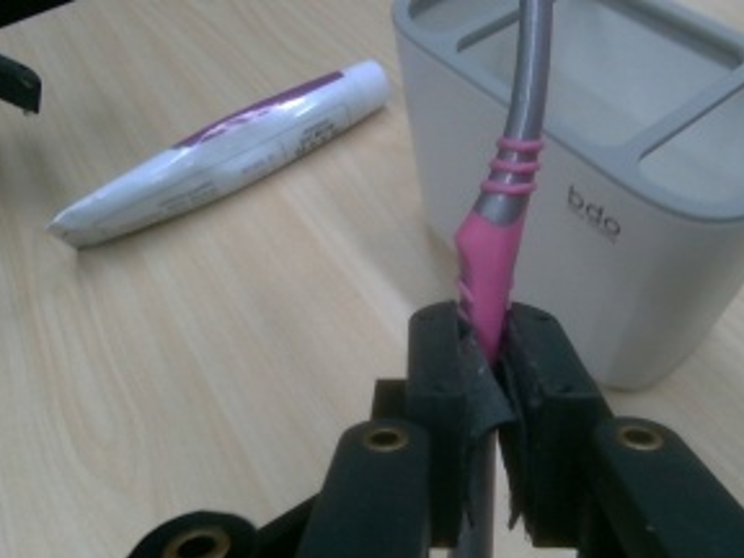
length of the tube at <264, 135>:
191 mm
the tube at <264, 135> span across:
35 mm
